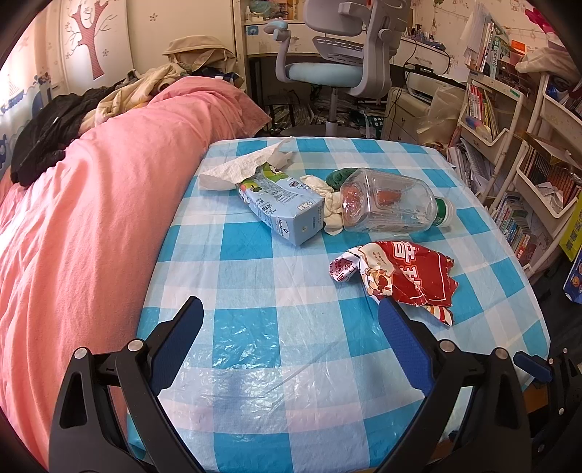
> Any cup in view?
No
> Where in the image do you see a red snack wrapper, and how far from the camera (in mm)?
(x=404, y=277), 182 mm
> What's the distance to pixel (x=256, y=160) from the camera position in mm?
The camera is 278 mm from pixel (x=256, y=160).
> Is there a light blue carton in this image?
Yes
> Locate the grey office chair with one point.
(x=338, y=55)
